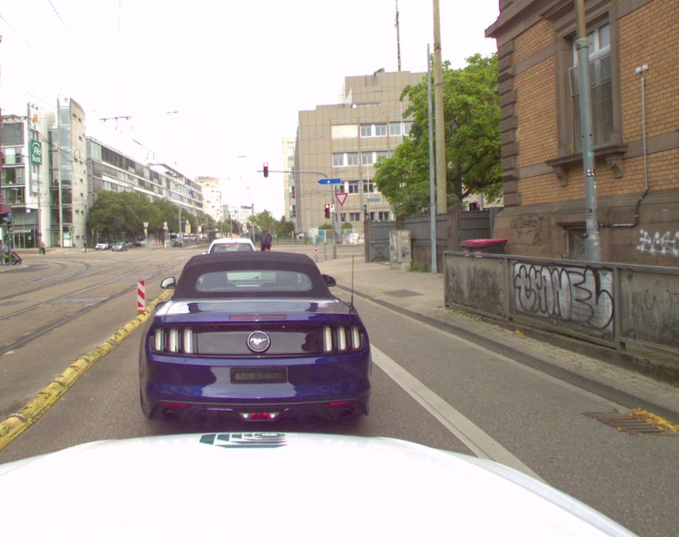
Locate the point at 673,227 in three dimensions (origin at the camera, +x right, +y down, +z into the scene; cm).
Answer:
(473, -63, 884)

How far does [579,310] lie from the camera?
6720 millimetres

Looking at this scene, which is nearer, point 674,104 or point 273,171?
point 674,104

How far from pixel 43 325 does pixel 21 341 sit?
1.23 metres

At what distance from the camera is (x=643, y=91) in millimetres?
9371

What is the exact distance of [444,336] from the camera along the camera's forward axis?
829 centimetres

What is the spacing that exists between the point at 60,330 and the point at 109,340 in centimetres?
199

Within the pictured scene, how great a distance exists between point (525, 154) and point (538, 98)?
1.22 meters

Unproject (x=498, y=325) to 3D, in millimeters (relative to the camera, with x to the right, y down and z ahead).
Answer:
(2183, 796, 8372)

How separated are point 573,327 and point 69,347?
6.46 meters

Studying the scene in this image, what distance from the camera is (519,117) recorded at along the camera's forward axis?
12705 mm

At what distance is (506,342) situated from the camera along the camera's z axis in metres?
7.31

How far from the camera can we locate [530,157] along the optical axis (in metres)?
12.4

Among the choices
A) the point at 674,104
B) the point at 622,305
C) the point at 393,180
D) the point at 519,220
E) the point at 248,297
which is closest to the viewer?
the point at 248,297

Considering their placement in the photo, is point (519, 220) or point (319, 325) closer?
point (319, 325)

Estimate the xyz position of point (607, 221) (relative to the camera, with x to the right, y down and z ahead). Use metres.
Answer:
(4.38, -0.83, 9.97)

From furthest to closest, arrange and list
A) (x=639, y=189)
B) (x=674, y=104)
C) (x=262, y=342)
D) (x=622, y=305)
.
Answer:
(x=639, y=189), (x=674, y=104), (x=622, y=305), (x=262, y=342)

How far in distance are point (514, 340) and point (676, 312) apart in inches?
84.0

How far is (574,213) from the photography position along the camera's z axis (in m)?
10.8

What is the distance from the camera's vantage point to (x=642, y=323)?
19.2 ft

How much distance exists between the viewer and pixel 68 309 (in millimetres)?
10472

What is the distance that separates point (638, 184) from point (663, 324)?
4803 mm

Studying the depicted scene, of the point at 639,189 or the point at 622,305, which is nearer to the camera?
the point at 622,305
